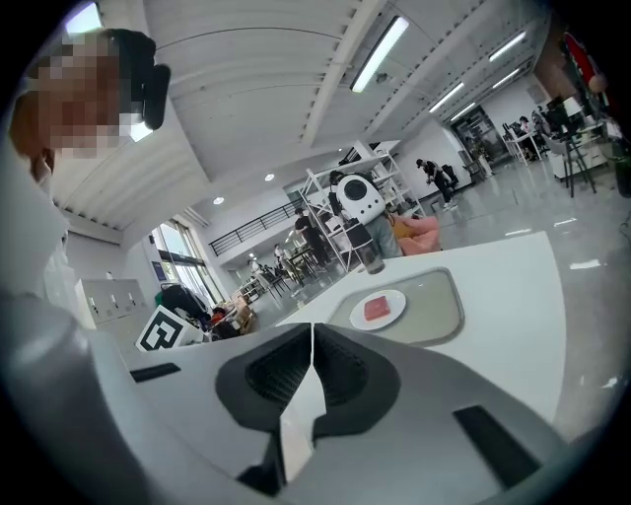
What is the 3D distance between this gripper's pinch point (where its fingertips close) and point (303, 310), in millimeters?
627

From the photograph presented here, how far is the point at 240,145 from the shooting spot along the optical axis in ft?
6.244

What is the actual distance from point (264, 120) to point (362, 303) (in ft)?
8.487

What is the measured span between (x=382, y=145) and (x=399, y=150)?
0.795 meters

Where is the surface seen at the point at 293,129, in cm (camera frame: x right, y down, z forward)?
(-35.1, -213.2, 218.2)

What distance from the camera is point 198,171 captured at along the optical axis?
1.662 meters

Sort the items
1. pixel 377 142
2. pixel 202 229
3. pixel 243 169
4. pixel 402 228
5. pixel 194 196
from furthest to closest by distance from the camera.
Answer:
1. pixel 202 229
2. pixel 377 142
3. pixel 243 169
4. pixel 194 196
5. pixel 402 228

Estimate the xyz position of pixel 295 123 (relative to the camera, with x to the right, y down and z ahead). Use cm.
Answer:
(-30.5, -215.6, 206.4)

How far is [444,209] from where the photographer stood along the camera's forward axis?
321.6 cm

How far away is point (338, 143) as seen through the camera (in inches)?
115.91

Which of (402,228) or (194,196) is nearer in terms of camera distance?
(402,228)

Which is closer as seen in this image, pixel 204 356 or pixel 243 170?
pixel 204 356

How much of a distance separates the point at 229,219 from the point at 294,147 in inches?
139.02

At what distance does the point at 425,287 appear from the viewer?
0.323m

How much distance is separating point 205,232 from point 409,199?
255.20 inches

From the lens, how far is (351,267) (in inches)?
99.55

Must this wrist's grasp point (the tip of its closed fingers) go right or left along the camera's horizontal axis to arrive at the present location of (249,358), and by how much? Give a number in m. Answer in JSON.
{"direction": "left", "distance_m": 0.021}

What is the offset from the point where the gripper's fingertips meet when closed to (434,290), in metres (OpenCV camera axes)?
(0.295, 0.041, 0.184)

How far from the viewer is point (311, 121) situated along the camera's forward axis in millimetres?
2098

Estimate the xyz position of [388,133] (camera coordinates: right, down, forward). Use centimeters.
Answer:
(224.2, -347.7, 345.6)

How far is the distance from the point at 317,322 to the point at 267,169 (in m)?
2.739

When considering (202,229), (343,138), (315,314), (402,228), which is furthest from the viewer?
(202,229)

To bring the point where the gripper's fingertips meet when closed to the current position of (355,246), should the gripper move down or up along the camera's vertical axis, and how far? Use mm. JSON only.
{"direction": "up", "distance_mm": 73}

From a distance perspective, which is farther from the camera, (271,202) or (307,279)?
(271,202)

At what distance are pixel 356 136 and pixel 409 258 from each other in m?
3.955

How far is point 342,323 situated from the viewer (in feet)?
1.332

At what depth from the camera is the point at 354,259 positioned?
2.450 m
